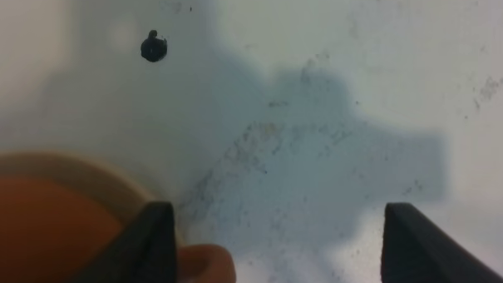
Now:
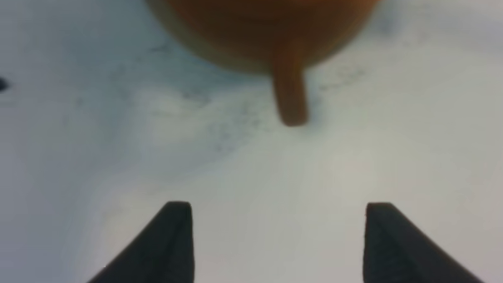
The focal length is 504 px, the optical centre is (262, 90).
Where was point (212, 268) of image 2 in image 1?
out of view
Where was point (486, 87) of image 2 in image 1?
out of view
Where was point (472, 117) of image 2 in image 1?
out of view
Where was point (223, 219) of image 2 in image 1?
out of view
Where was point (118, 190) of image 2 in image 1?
out of view
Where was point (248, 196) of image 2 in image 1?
out of view
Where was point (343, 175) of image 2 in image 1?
out of view
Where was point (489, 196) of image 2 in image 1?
out of view
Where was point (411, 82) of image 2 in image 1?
out of view
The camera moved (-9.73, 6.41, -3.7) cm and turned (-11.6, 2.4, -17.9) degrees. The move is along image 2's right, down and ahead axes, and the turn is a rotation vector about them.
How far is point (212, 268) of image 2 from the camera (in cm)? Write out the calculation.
In image 1: out of view, so can't triangulate
Depth by eye ≈ 23.9 cm
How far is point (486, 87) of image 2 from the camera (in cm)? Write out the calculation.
In image 1: out of view, so can't triangulate
Depth by eye ≈ 22.6 cm
